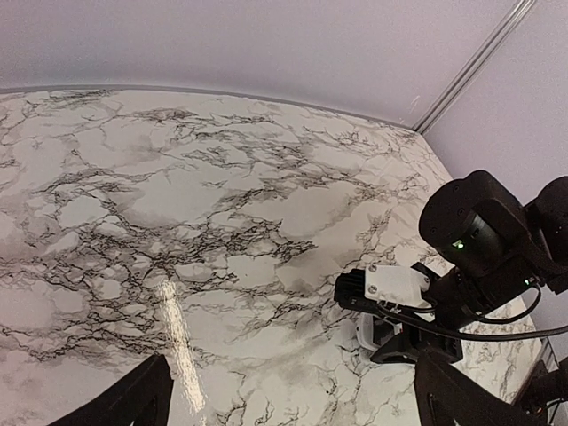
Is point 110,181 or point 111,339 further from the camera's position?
point 110,181

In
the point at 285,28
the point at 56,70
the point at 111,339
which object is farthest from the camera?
the point at 285,28

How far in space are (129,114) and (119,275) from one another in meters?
0.258

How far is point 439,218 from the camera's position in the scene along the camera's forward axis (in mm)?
207

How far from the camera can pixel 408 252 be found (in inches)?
18.59

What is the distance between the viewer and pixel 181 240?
31.5cm

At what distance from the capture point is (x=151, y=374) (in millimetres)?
80

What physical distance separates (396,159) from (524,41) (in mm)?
537

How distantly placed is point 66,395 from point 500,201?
14.68 inches

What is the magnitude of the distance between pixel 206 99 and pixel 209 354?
408 millimetres

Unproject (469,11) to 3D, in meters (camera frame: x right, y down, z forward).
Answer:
(0.447, -0.515, 0.525)

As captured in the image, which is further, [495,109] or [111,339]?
[495,109]

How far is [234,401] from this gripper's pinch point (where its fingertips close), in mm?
195

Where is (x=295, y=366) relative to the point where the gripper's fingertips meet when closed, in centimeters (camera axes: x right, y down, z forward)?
(0.6, 9.9, 19.3)

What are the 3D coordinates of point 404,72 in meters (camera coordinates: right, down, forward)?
(0.288, -0.368, 0.654)

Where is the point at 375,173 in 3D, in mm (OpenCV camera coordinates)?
(170, -90, 569)

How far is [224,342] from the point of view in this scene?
10.71 inches

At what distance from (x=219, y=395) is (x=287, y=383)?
2.75 inches

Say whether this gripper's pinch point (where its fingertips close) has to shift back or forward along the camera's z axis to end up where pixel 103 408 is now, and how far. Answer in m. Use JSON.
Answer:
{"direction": "back", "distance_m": 0.037}

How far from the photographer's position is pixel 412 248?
0.482m

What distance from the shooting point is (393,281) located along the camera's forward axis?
0.868ft

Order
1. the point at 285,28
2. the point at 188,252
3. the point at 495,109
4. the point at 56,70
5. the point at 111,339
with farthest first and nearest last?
the point at 495,109, the point at 285,28, the point at 56,70, the point at 188,252, the point at 111,339

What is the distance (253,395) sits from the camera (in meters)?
0.251

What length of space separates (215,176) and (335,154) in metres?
0.246

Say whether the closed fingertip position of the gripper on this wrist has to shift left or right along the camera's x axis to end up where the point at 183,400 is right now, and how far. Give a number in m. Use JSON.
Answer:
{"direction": "left", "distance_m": 0.096}

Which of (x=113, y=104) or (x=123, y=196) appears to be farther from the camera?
(x=113, y=104)

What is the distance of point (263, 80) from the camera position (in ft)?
1.827
